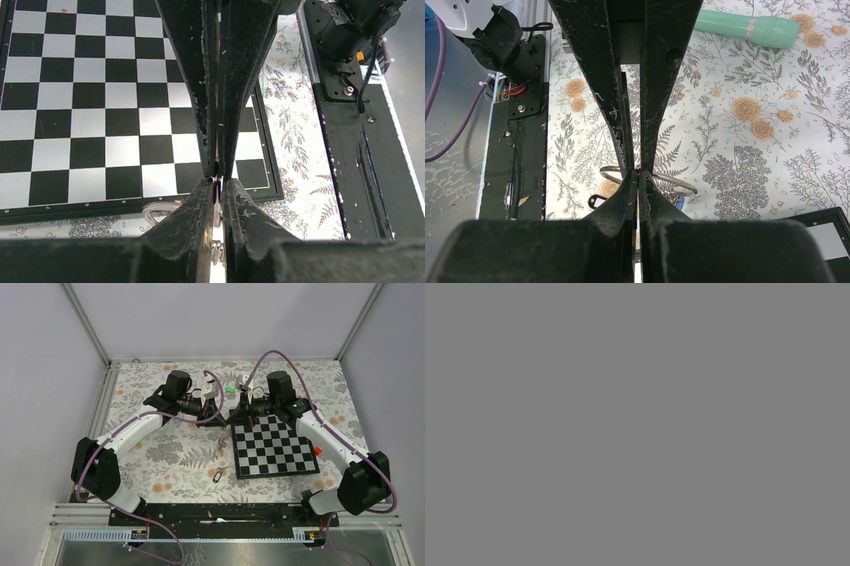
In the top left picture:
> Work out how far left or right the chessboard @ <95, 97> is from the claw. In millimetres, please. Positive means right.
-148
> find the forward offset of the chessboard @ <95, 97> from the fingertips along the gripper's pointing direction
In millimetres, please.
195
